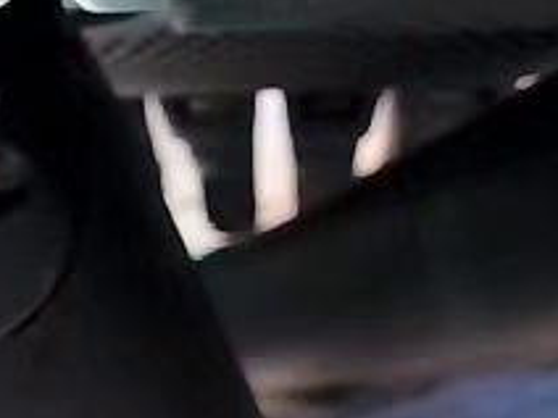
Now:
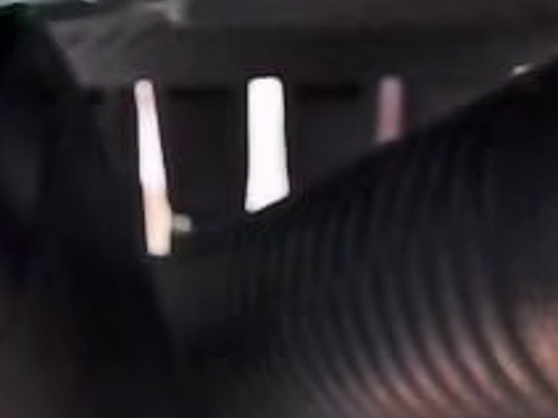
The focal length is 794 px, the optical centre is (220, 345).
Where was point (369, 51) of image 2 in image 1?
on the gripper
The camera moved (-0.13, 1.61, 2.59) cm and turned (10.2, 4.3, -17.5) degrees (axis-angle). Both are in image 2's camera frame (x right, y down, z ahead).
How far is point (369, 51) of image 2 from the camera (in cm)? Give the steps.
Same point in image 1: it moves with the camera, so can't triangulate
Estimated depth: about 8.8 cm
